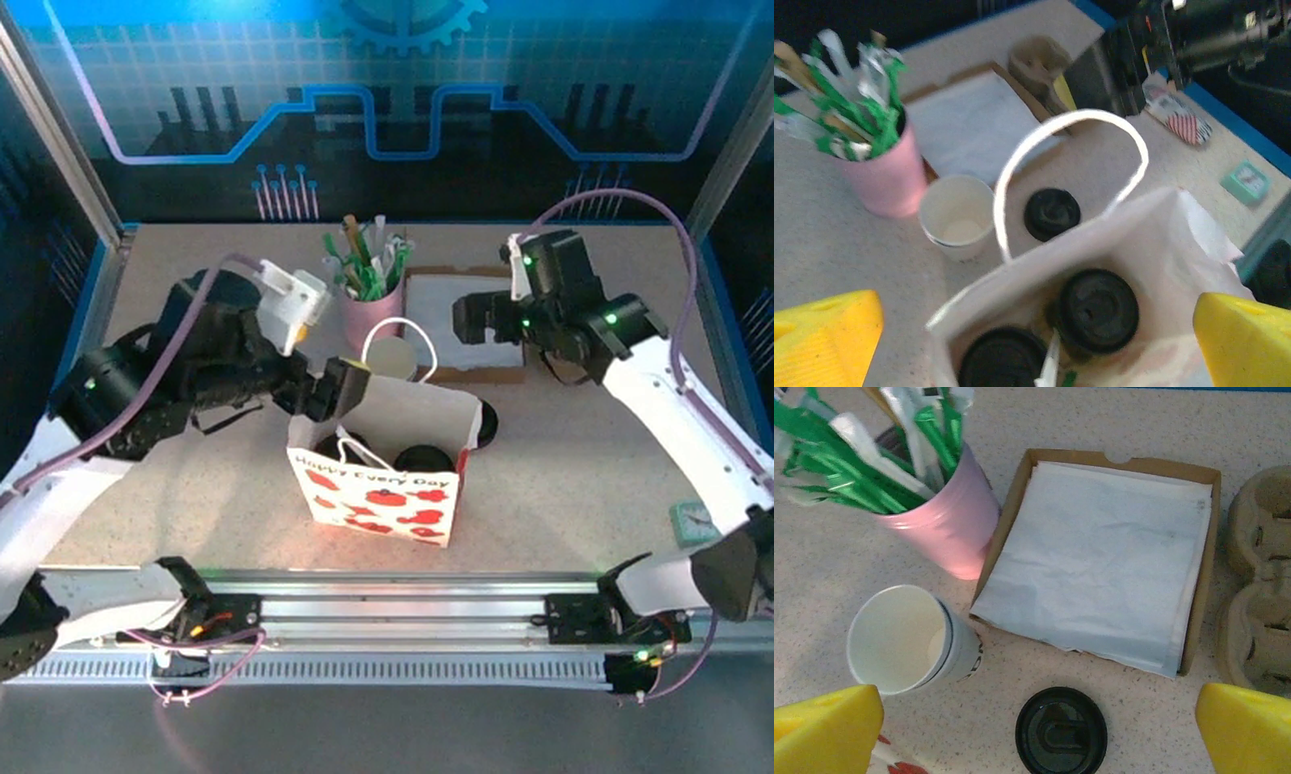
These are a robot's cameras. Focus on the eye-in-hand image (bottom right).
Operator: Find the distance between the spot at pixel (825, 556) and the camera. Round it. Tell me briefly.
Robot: Depth: 46 centimeters.
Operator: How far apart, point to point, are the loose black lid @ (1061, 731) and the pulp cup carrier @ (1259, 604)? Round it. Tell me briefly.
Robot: It's about 20 centimeters.
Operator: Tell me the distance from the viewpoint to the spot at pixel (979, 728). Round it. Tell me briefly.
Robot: About 34 centimeters from the camera.
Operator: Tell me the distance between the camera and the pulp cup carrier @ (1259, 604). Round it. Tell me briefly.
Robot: Approximately 26 centimeters.
